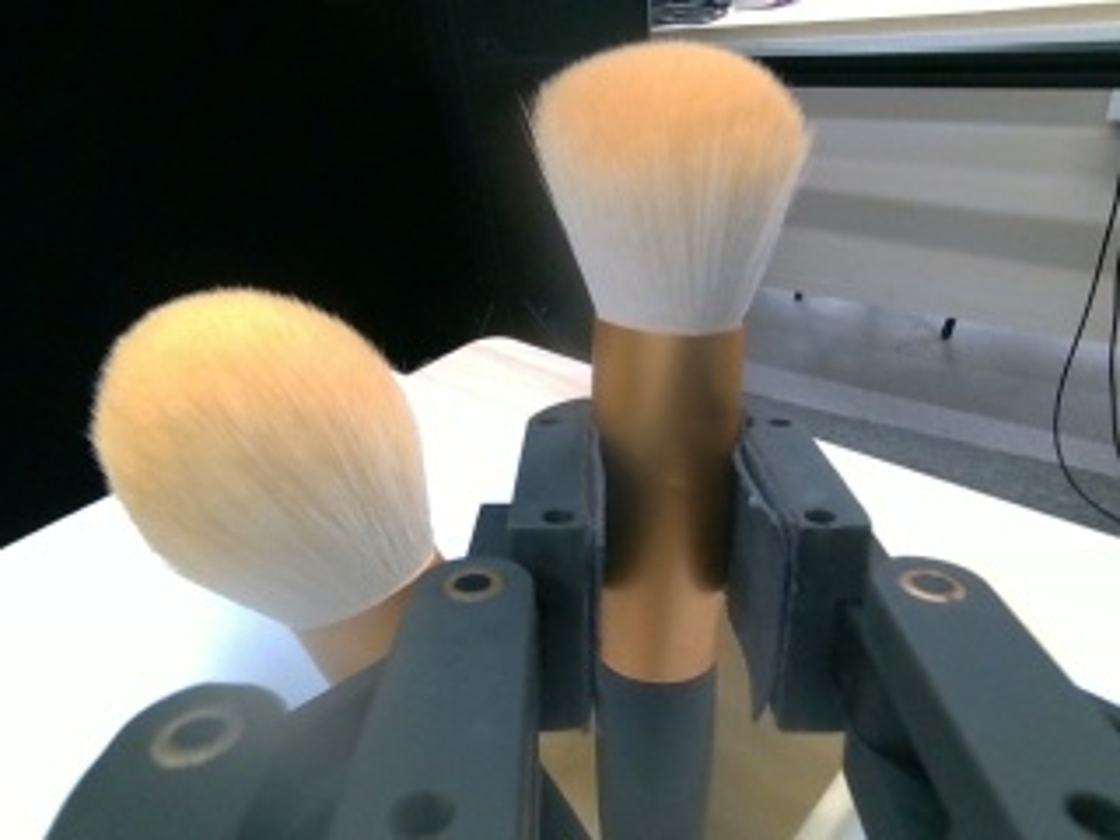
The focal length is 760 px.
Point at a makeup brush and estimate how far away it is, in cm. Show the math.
Position in the image: (253, 428)
Endpoints: (194, 579), (361, 341)
Apparent size = sqrt((361 - 194)^2 + (579 - 341)^2) = 291 px
Actual size ≈ 4.2 cm
Depth = focal length * actual size / apparent size = 760 * 4.2 / 291 = 11.0 cm
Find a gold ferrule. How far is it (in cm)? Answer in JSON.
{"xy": [670, 418], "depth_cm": 7.9}
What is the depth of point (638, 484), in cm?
8.3
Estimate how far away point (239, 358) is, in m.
0.105
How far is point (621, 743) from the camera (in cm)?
9.2
